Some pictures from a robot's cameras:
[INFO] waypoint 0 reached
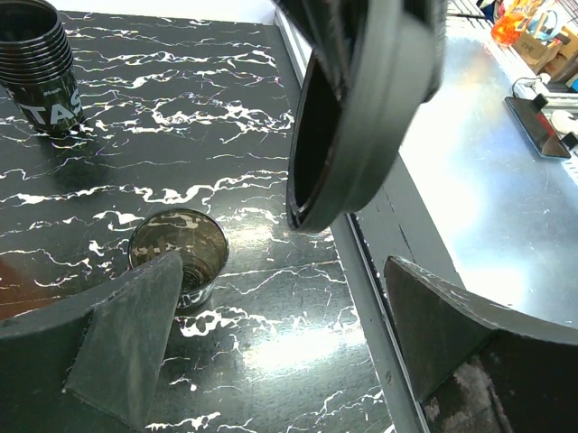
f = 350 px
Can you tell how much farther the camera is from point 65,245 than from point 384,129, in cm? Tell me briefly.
I'd say 29.6 centimetres.

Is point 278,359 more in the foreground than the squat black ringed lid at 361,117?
No.

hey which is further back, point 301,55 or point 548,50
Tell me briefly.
Point 548,50 is further away.

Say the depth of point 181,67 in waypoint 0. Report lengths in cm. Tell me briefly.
Somewhere near 57.9 centimetres.

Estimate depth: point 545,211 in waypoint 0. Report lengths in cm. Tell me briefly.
I'd say 58.3 centimetres.

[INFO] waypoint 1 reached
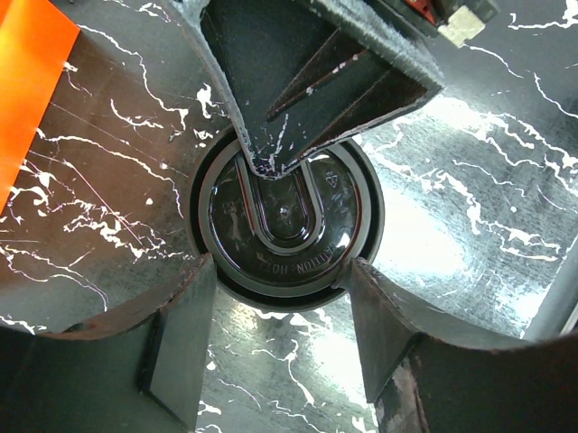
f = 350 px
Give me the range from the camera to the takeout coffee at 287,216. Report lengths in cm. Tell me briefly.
It's roughly 14.8 centimetres from the lens.

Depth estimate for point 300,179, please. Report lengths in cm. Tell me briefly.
It's 14.7 centimetres away.

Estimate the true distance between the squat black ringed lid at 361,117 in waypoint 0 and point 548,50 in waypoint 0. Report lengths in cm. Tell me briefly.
About 276.7 centimetres apart.

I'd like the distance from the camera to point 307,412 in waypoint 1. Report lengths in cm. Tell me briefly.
Roughly 25.9 centimetres.

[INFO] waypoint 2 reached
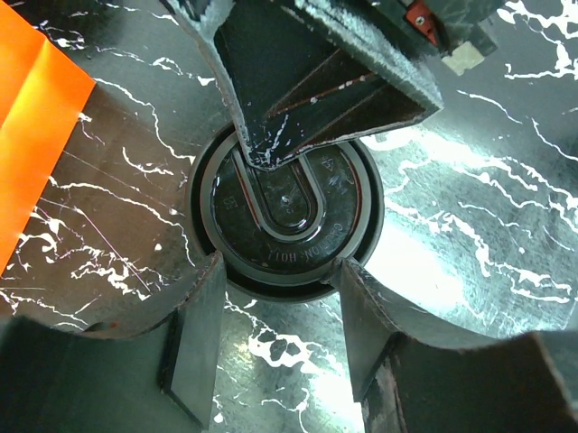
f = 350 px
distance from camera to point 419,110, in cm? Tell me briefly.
Depth: 9.7 centimetres.

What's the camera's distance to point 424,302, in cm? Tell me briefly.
About 25.3 centimetres.

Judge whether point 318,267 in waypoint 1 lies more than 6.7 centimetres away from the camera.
Yes.

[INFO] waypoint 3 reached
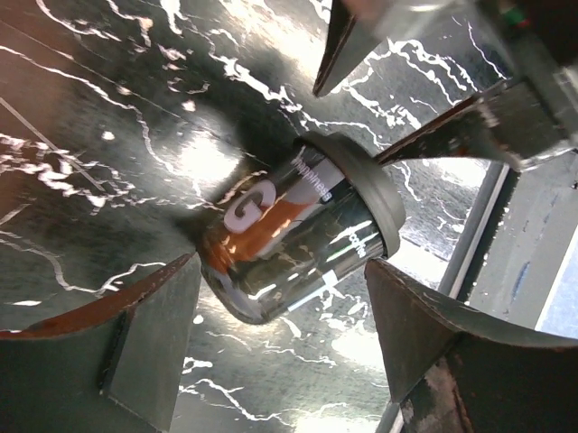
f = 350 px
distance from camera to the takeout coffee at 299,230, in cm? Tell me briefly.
Somewhere near 17.1 centimetres.

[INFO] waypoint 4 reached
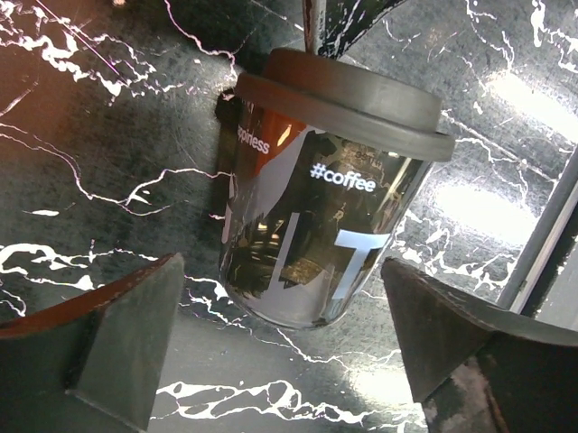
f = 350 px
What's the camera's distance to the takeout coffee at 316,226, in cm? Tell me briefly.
Maybe 12.4 centimetres.

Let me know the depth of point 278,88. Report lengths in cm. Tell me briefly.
Point 278,88 sits about 11.2 centimetres away.

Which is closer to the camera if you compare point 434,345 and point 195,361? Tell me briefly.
Pretty sure it's point 434,345.

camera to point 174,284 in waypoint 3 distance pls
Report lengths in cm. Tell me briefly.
Maybe 11.3 centimetres.

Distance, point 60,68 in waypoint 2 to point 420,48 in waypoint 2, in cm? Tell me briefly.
About 22.0 centimetres, straight-line.

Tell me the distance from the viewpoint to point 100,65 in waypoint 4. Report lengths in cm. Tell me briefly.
I'd estimate 15.7 centimetres.

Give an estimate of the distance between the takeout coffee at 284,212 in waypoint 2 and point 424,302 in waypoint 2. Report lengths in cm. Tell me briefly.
Looks like 15.8 centimetres.

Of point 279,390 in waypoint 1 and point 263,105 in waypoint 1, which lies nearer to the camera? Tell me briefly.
Point 263,105 in waypoint 1, by the look of it.

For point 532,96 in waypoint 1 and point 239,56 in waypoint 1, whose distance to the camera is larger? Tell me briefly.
It's point 532,96 in waypoint 1.

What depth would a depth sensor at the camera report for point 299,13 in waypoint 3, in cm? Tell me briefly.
Approximately 23.1 centimetres.

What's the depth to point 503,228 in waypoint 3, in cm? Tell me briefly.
About 34.4 centimetres.

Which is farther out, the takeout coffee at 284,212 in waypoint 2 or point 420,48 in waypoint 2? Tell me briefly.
It would be the takeout coffee at 284,212 in waypoint 2.

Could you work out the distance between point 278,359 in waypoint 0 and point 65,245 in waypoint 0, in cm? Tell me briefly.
Straight line: 26.8 centimetres.

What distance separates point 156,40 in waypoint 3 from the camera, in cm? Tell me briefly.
Somewhere near 20.0 centimetres.

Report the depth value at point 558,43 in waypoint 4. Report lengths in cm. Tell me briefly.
Close to 21.9 centimetres.

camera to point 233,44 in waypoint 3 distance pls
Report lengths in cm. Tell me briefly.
Somewhere near 21.7 centimetres.

